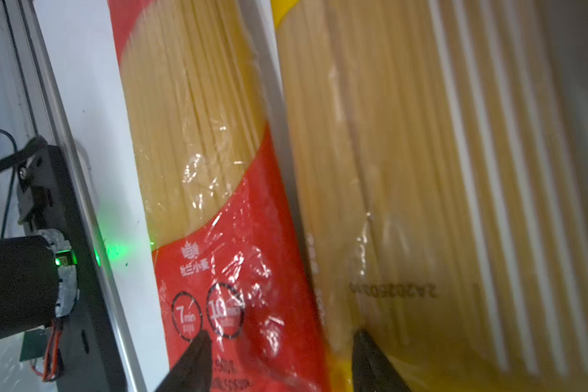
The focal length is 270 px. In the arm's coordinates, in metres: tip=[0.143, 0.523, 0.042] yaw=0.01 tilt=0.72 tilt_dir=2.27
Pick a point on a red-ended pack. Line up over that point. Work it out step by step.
Red-ended pack: pixel (231, 281)
Spot straight below the gripper: (282, 341)
Offset right in the image ≈ -0.020 m
Offset up in the image ≈ 0.018 m
Image right, in the arm's axes = (cos(yaw), sin(yaw)) = (cos(0.01), sin(0.01)) = (1.000, 0.010)
Image up, in the arm's axes = (-sin(yaw), cos(yaw)) = (-0.010, 1.000)
Move = offset right × image right + offset up × image up = -0.020 × (1.000, 0.010) + 0.018 × (-0.010, 1.000) = (-0.020, 0.018) m
Goal = tip + move = (0.143, 0.523) + (-0.020, 0.018) = (0.123, 0.541) m
Distance to move = √((-0.020)² + 0.018²) = 0.027 m
Lined up before the move (within 0.02 m)? 0.027 ≥ 0.02, so no
